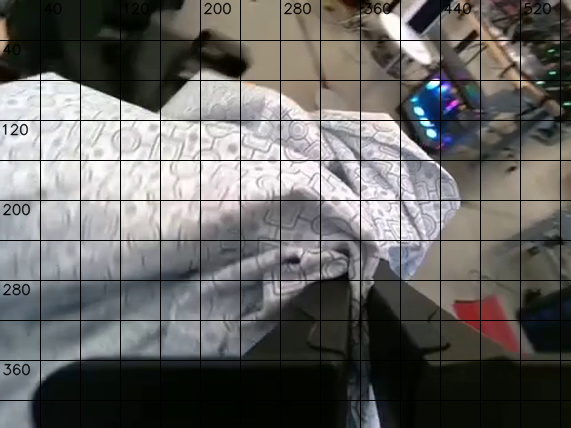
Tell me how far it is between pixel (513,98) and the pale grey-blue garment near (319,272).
It's about 3.53 m.
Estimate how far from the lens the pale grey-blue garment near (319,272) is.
It's roughly 0.09 m from the lens.
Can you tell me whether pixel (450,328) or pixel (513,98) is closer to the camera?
The closer one is pixel (450,328).
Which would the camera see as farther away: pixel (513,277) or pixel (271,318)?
Pixel (513,277) sits farther back.
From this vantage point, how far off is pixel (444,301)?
Estimated at 2.13 m.
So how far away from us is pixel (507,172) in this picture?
3.62 m or so.
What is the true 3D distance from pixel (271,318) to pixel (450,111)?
Close to 3.17 m.
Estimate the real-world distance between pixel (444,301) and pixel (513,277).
Close to 0.93 m.
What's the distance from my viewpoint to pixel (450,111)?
2.87 m from the camera.
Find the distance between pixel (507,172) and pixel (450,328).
They're about 4.19 m apart.
